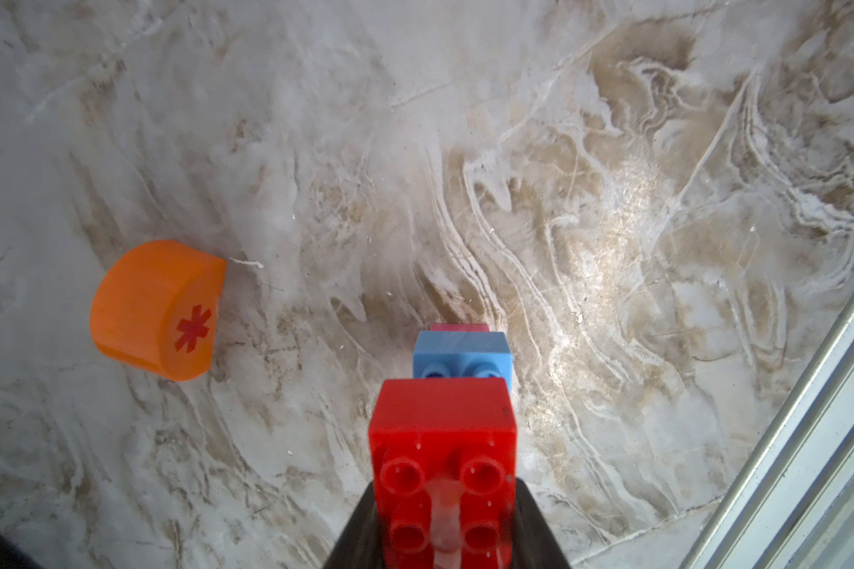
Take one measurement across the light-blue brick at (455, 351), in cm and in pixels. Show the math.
Physical size ≈ 3.1 cm
Endpoints: (415, 347), (512, 359)
Apparent size = √((512 − 415)² + (359 − 347)²) = 98 px
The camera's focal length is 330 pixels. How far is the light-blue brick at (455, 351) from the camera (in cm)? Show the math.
Depth = focal length × physical size / apparent size = 330 × 3.1 / 98 = 10.4 cm
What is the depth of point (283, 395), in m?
0.197
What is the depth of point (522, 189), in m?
0.164
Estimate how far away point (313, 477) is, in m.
0.211
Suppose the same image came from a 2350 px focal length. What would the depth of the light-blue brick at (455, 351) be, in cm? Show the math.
Depth = focal length × physical size / apparent size = 2350 × 3.1 / 98 = 74.3 cm
